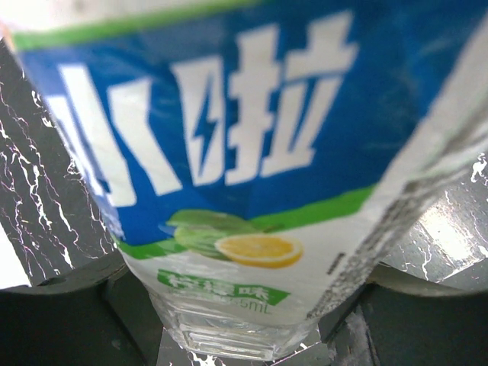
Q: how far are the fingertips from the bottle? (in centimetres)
About 10.4 centimeters from the bottle.

